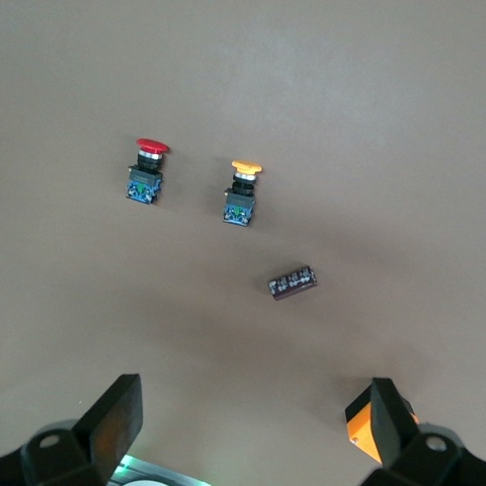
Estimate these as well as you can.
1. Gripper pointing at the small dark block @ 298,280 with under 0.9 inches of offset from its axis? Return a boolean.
false
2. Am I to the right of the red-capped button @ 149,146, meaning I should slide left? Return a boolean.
true
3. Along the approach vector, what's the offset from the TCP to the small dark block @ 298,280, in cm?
around 36.6 centimeters
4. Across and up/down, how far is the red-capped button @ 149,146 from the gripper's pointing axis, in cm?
left 15.5 centimeters; up 14.3 centimeters
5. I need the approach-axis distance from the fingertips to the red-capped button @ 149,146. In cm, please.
around 33.9 centimeters
